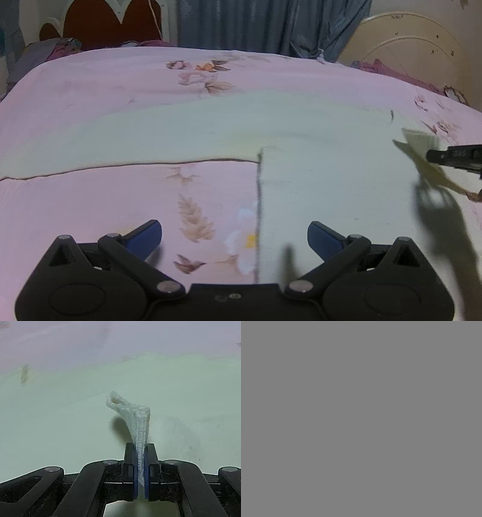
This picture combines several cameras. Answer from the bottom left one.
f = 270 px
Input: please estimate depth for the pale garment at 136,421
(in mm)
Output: 162 mm.
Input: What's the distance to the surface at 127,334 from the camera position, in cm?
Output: 33.8 cm.
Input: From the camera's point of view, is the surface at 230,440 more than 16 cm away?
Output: Yes.
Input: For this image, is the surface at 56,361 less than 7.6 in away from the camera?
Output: No.
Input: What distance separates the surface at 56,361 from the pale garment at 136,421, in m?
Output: 0.205 m.
